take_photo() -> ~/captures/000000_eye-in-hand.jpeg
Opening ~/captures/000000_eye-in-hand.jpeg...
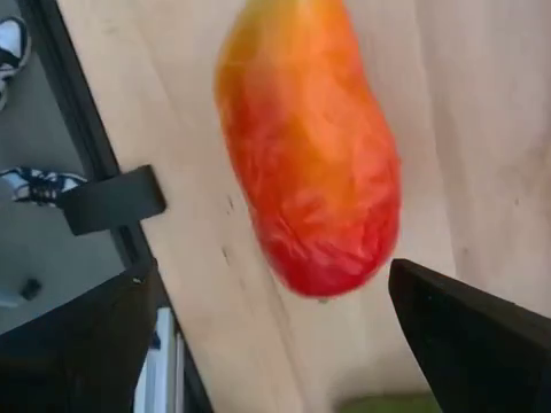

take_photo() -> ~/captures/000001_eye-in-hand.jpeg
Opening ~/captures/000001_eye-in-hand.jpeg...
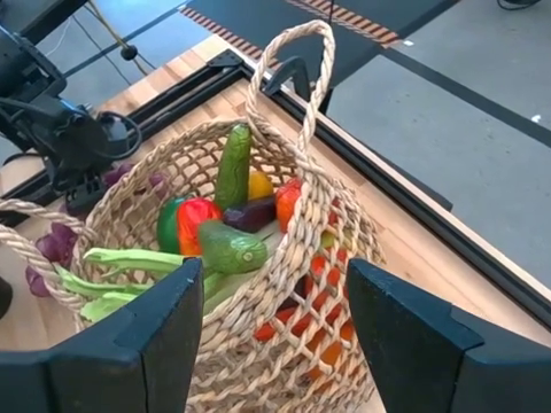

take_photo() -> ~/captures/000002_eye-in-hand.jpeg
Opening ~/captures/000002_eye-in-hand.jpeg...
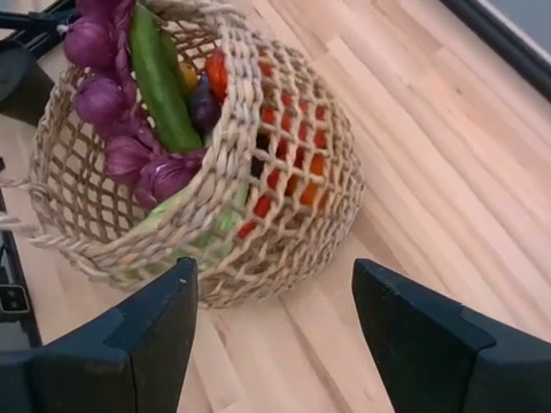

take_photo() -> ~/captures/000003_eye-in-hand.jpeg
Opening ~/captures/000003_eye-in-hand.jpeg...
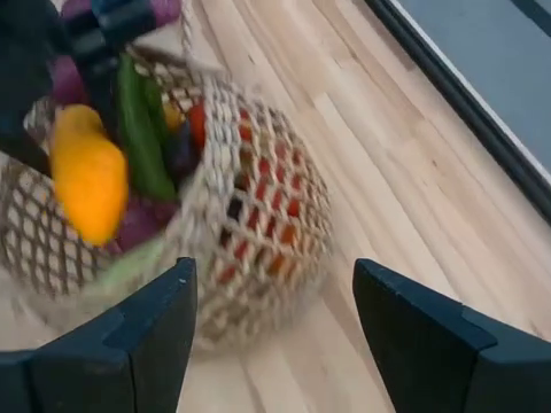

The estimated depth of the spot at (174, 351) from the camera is 3 inches.
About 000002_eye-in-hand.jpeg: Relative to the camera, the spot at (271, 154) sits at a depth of 11 inches.
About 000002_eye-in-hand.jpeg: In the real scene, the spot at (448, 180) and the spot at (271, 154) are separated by 11 inches, point to point.
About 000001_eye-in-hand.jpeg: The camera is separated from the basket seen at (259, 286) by 11 inches.
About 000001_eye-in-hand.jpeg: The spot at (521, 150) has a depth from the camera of 58 inches.
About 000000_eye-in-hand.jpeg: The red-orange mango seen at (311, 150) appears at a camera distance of 5 inches.
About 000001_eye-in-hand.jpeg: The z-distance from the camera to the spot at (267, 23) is 87 inches.
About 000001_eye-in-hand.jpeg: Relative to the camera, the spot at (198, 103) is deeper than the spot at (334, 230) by 16 inches.
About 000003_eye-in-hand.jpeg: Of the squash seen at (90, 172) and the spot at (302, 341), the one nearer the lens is the squash seen at (90, 172).
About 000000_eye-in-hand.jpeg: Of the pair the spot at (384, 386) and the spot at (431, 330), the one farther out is the spot at (384, 386).
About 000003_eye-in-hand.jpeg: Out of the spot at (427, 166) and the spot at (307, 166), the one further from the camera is the spot at (427, 166).
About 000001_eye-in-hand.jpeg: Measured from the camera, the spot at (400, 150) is 61 inches away.
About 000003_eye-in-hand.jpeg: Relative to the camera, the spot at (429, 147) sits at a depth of 20 inches.
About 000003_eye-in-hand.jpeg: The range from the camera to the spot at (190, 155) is 15 inches.
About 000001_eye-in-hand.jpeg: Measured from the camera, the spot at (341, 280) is 13 inches away.
